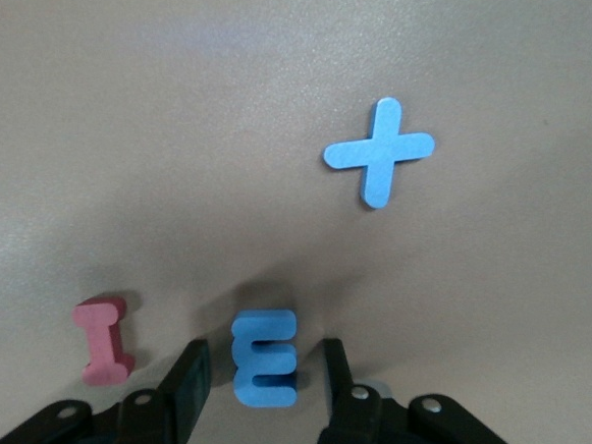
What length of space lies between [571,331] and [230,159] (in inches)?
5.86

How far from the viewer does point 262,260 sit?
0.482 ft

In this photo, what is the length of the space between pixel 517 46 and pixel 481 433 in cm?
12.4

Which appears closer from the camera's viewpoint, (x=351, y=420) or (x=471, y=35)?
(x=351, y=420)

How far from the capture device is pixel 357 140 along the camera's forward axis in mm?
137

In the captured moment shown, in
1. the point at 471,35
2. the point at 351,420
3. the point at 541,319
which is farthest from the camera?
the point at 541,319

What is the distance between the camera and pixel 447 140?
142 millimetres

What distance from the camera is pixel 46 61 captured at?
0.430 ft

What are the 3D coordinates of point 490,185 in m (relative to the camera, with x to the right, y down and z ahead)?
(0.072, -0.013, 0.145)

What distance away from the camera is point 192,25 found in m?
0.131

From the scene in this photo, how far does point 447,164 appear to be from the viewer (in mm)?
143

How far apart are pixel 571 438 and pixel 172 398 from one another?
6.39 inches

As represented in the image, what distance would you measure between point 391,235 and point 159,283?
3.48 inches

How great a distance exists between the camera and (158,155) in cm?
13.9

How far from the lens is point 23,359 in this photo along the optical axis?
0.150m

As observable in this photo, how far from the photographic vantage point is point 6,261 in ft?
0.469

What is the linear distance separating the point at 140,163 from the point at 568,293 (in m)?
0.169

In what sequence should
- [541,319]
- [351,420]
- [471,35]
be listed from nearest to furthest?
[351,420], [471,35], [541,319]

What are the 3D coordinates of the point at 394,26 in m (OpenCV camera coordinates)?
(0.034, -0.067, 0.134)

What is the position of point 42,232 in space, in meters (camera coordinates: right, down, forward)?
(-0.092, 0.004, 0.142)

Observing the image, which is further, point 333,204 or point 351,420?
point 333,204

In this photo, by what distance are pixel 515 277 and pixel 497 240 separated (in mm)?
17
